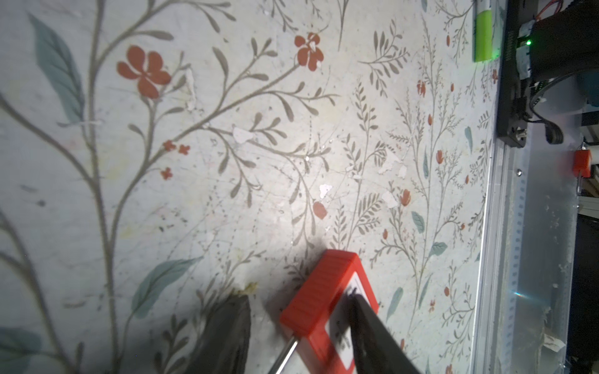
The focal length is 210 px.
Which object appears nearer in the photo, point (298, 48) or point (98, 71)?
point (98, 71)

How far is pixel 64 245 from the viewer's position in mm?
67

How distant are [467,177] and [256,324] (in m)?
0.230

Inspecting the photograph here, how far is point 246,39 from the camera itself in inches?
3.71

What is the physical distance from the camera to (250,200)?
0.098 meters

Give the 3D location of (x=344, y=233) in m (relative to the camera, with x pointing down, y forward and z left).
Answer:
(0.027, 0.129, -0.028)

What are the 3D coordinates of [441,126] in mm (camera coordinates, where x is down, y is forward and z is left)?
(-50, 182, -123)

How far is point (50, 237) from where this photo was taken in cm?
6.6

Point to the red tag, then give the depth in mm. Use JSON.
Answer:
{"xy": [319, 291], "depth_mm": 93}

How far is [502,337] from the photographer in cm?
27.5

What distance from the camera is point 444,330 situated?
19.8 cm

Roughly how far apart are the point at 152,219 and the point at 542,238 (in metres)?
0.557

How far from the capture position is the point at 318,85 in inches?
4.53

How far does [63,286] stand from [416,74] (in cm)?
22.1

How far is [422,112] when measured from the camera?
0.166m

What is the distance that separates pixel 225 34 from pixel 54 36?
2.10 inches

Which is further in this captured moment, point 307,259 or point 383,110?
point 383,110

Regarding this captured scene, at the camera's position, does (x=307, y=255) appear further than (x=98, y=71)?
Yes
